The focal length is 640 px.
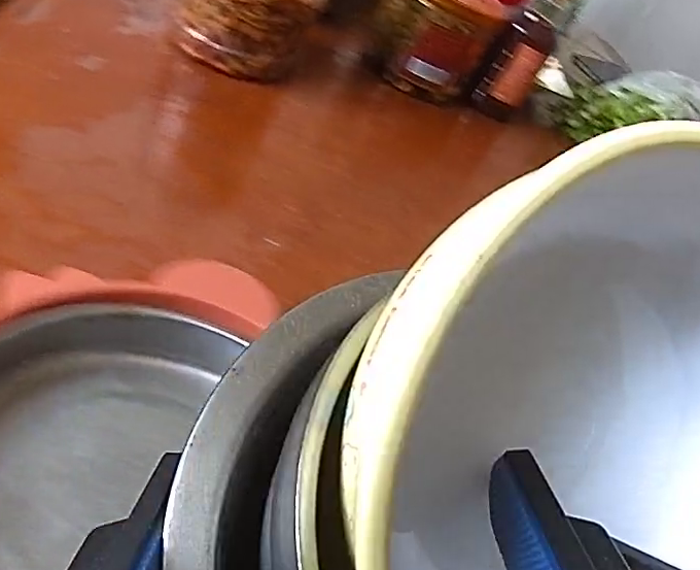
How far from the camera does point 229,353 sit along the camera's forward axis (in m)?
0.218

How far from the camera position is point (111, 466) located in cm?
18.9

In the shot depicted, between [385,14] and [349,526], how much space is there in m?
0.487

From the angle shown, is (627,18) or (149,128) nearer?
(149,128)

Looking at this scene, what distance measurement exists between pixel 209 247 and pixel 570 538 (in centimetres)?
23.9

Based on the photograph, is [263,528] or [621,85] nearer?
[263,528]

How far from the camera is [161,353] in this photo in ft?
0.708

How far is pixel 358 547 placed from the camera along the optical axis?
84 mm

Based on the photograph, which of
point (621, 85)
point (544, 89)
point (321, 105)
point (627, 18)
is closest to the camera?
point (321, 105)

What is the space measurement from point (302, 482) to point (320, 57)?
1.489 ft

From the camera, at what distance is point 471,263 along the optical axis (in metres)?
0.085

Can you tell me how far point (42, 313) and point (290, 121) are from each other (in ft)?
0.823

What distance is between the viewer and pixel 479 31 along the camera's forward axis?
0.481m

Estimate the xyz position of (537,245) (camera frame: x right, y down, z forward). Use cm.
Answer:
(3.6, -0.8, 11.8)

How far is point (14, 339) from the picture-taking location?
0.187 m

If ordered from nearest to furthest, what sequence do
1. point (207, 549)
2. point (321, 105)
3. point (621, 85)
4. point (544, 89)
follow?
point (207, 549)
point (321, 105)
point (544, 89)
point (621, 85)

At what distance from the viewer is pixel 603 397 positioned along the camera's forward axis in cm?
13.5

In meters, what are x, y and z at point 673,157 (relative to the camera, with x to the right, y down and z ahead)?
(0.056, -0.022, 0.098)

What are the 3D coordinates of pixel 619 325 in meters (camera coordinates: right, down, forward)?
(0.060, 0.009, 0.131)

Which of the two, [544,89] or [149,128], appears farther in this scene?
[544,89]

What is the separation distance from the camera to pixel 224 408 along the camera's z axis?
11.0 cm

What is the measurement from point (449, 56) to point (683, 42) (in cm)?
114.1

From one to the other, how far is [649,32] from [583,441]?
1.443 metres
